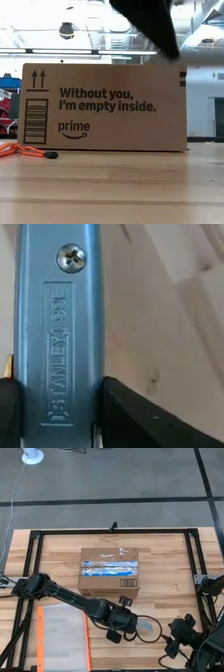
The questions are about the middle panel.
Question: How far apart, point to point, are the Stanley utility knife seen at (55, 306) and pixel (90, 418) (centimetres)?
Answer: 3.5 centimetres

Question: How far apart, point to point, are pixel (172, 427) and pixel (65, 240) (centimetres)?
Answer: 6.3 centimetres

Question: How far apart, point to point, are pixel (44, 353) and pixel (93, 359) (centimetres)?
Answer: 1.5 centimetres

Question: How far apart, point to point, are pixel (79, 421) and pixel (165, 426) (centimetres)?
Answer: 3.1 centimetres

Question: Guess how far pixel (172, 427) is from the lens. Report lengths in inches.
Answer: 3.0 inches

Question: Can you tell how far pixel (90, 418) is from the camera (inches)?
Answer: 3.9 inches

